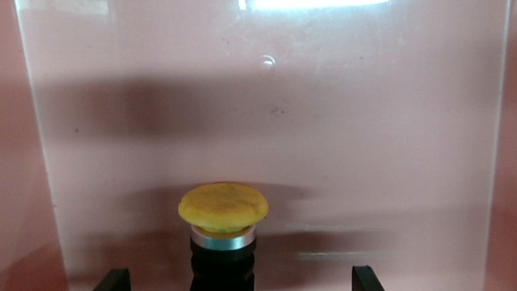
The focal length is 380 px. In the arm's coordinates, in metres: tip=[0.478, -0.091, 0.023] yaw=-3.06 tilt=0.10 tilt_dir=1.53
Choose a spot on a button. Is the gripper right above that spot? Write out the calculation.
Button: pixel (222, 263)
Where the gripper would land: (241, 273)
Error right in the picture ≈ -0.008 m
Error up in the picture ≈ 0.009 m
Picture right, in the arm's axes = (cos(yaw), sin(yaw)) = (cos(-3.06), sin(-3.06)) = (-0.997, -0.082)
Picture up, in the arm's axes = (-sin(yaw), cos(yaw)) = (0.082, -0.997)
Move = error right × picture right + error up × picture up = -0.008 × (-0.997, -0.082) + 0.009 × (0.082, -0.997) = (0.009, -0.008) m
New position = tip + move = (0.478, -0.091) + (0.009, -0.008) = (0.487, -0.099) m
Distance to move = √(0.009² + (-0.008)²) = 0.012 m
Lined up (within 0.02 m)? 0.012 < 0.02, so yes
